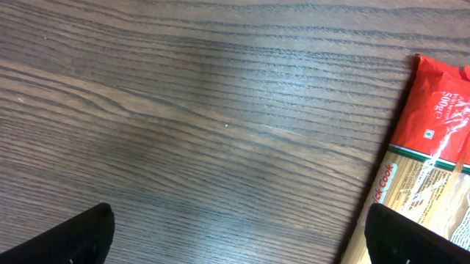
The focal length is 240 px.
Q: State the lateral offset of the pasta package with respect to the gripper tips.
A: 5.2 inches right
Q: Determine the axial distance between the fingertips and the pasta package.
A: ~2.5 inches
